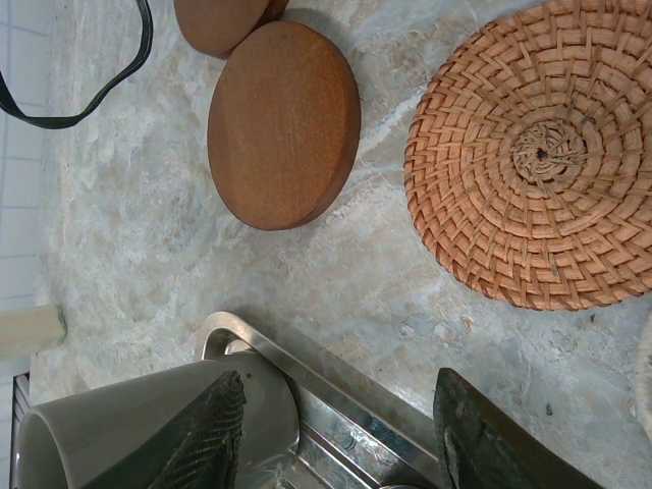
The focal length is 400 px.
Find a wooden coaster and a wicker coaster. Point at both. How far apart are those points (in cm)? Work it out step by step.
Wooden coaster: at (283, 117), depth: about 20.7 cm
Wicker coaster: at (528, 162), depth: about 14.2 cm
Offset across the image: about 10.2 cm
Depth offset = 20.7 - 14.2 = 6.5 cm
Straight-line distance = sqrt(offset across the image^2 + depth offset^2) = sqrt(10.2^2 + 6.5^2) = 12.1 cm
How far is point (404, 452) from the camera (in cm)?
17.5
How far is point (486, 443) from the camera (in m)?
0.063
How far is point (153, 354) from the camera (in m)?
0.335
